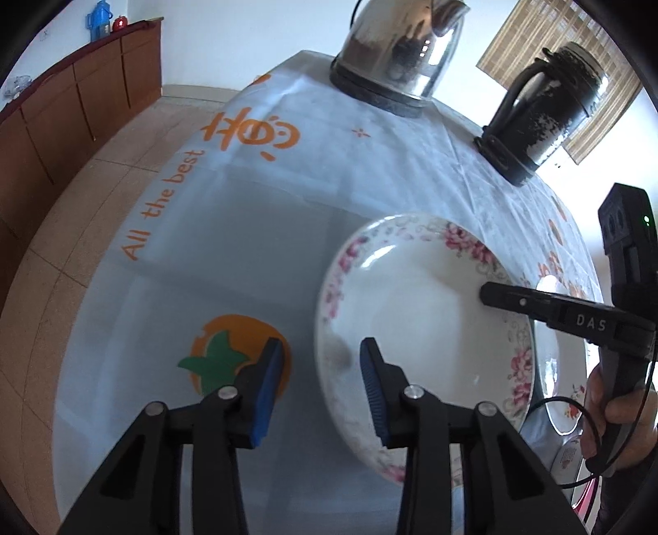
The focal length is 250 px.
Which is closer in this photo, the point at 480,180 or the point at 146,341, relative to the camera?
the point at 146,341

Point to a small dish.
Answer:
(570, 457)

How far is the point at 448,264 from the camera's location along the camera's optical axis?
0.562 feet

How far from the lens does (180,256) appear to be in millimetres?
131

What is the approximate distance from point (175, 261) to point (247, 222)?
2.03 inches

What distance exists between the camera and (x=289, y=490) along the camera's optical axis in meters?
0.096

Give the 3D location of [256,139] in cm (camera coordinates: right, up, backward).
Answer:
(-5.6, 12.3, -18.8)

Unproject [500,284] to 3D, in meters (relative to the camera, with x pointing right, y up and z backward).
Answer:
(0.134, -0.002, -0.154)

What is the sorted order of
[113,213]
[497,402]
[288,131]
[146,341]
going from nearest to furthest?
[146,341]
[497,402]
[288,131]
[113,213]

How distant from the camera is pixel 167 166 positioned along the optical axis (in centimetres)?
15.3

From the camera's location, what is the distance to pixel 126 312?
0.356ft

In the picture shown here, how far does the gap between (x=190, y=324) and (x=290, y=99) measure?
261 mm

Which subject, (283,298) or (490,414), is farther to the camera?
(283,298)

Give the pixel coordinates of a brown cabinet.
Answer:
(61,119)

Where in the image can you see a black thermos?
[547,111]

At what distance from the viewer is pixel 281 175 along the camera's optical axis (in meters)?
0.176

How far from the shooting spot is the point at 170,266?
127 mm

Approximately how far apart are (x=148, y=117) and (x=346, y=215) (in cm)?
207.1

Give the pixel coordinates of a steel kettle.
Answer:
(403, 54)

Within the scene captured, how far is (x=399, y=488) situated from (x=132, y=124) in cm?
221.3

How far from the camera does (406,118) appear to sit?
294 millimetres
